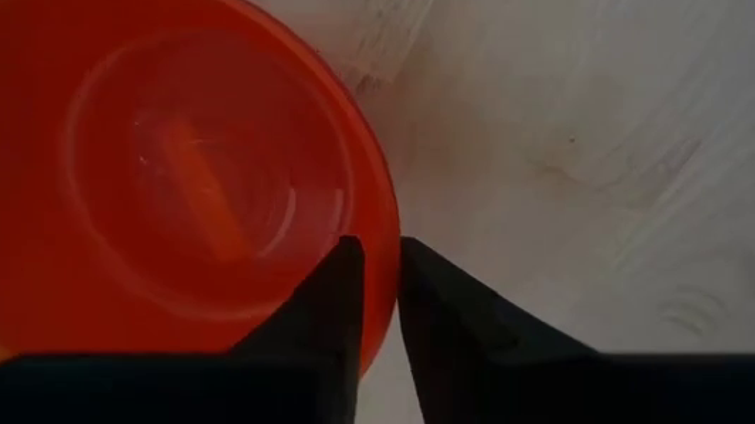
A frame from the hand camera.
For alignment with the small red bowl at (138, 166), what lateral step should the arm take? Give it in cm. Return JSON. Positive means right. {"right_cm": -7.2}
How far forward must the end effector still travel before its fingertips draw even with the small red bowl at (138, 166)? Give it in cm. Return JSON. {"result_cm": 3.4}
